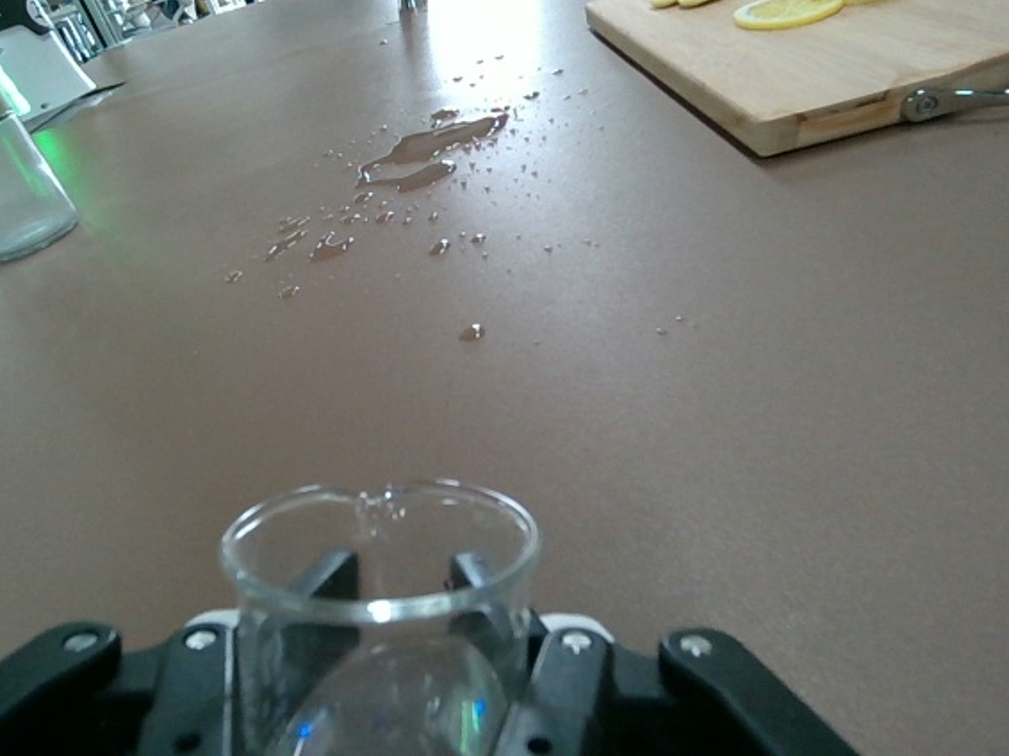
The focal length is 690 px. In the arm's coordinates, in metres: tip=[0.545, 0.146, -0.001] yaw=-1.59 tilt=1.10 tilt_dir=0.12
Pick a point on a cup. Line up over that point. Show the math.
Cup: at (398, 639)
Going straight down, the gripper lands at: (416, 594)
Error right in the picture: about 0.010 m (measured parallel to the ground, though from here the point appears left of the landing spot)
Error up in the picture: about -0.036 m
Picture right, in the arm's axes = (cos(yaw), sin(yaw)) = (cos(-1.59), sin(-1.59)) = (-0.019, -1.000)
Picture up, in the arm's axes = (-sin(yaw), cos(yaw)) = (1.000, -0.019)
Move = error right * picture right + error up * picture up = 0.010 * (-0.019, -1.000) + (-0.036) * (1.000, -0.019) = (-0.036, -0.009) m
New position = tip + move = (0.545, 0.146) + (-0.036, -0.009) = (0.509, 0.137) m
Length of the move = sqrt((-0.036)^2 + (-0.009)^2) = 0.037 m
Lined up to begin with (within 0.02 m)? 0.037 >= 0.02, so no
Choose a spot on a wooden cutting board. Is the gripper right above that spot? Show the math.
Wooden cutting board: at (794, 88)
Going straight down, the gripper lands at: (416, 594)
Error right in the picture: about 0.177 m
Error up in the picture: about 0.216 m
Picture right, in the arm's axes = (cos(yaw), sin(yaw)) = (cos(-1.59), sin(-1.59)) = (-0.019, -1.000)
Picture up, in the arm's axes = (-sin(yaw), cos(yaw)) = (1.000, -0.019)
Move = error right * picture right + error up * picture up = 0.177 * (-0.019, -1.000) + 0.216 * (1.000, -0.019) = (0.213, -0.181) m
New position = tip + move = (0.545, 0.146) + (0.213, -0.181) = (0.758, -0.035) m
Length of the move = sqrt(0.213^2 + (-0.181)^2) = 0.280 m
Lined up (within 0.02 m)? 0.280 >= 0.02, so no
